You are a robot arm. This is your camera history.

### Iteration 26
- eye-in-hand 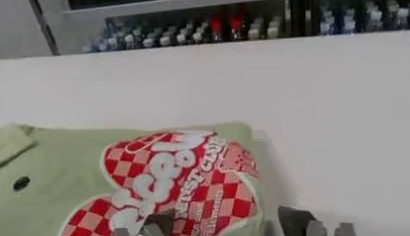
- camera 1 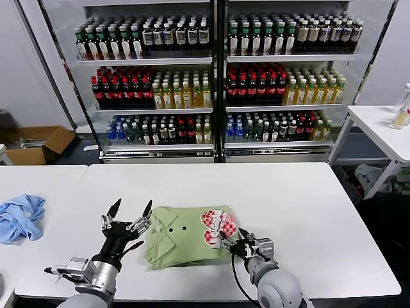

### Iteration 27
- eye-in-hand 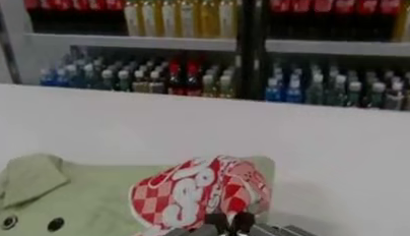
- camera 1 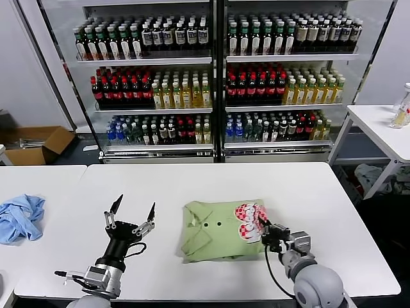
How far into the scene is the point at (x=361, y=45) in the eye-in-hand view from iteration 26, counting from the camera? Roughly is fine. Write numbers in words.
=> forty-six centimetres
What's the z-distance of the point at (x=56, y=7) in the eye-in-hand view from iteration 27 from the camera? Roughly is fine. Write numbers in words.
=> one hundred thirty-eight centimetres
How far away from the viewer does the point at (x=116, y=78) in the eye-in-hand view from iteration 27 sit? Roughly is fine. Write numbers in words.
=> one hundred forty-nine centimetres
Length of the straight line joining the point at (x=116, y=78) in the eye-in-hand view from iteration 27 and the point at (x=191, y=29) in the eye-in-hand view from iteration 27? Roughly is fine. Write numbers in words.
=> forty-two centimetres
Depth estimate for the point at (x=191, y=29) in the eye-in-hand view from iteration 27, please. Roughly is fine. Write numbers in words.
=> one hundred twenty-nine centimetres
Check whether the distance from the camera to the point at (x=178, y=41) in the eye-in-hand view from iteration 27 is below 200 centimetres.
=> yes
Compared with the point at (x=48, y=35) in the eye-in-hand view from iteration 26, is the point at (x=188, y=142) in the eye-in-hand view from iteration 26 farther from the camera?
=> no
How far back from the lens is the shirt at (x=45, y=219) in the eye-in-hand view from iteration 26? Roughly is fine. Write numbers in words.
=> twenty-eight centimetres
